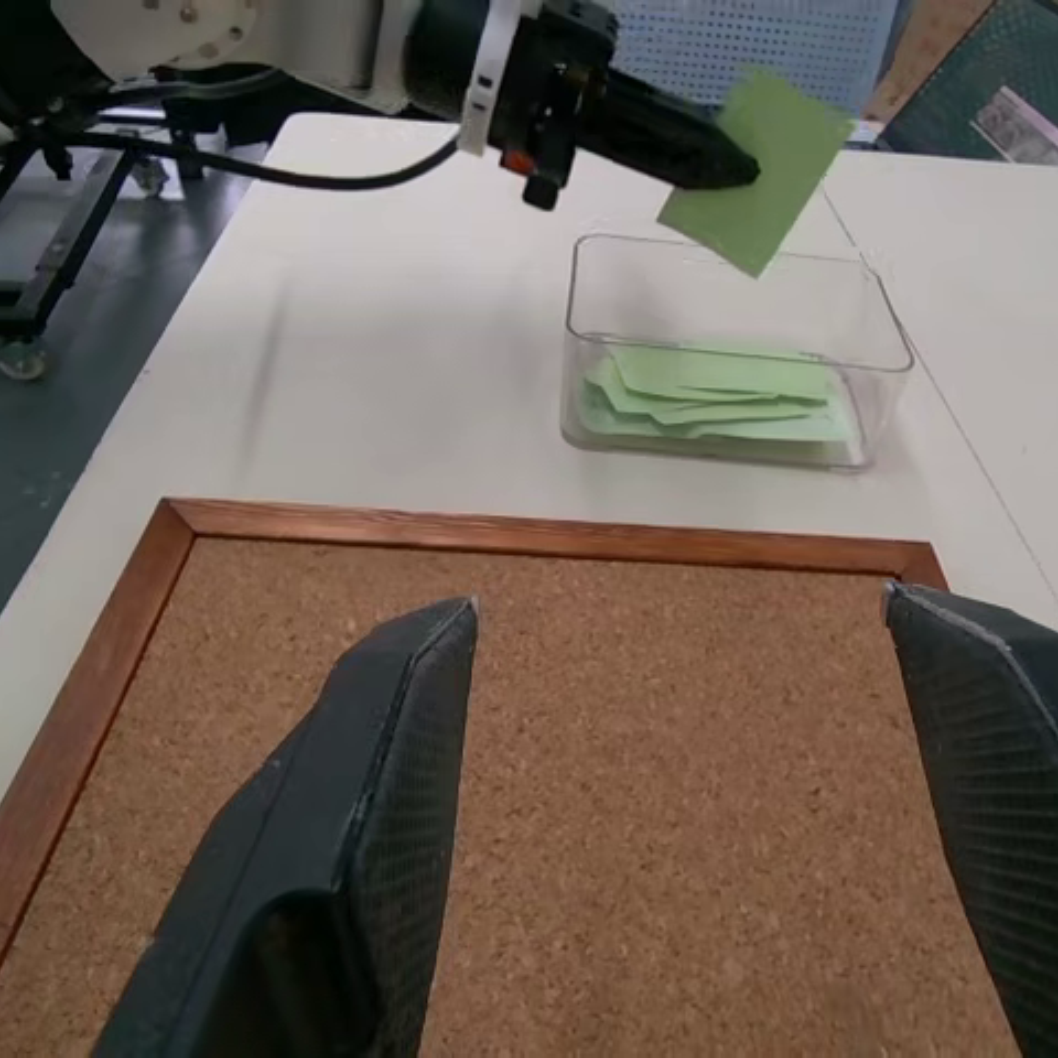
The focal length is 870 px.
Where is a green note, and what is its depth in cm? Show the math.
Location: (796, 133)
Edges: (712, 247), (801, 95)
Apparent size = sqrt((801 - 712)**2 + (247 - 95)**2) = 176 px
Real size ~ 6.7 cm
Depth = focal length * real size / apparent size = 870 * 6.7 / 176 = 33.1 cm
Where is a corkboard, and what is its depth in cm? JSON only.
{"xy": [704, 869], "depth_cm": 23.4}
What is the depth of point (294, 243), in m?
0.466
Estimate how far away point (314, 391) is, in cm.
37.6
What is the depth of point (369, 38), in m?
0.301
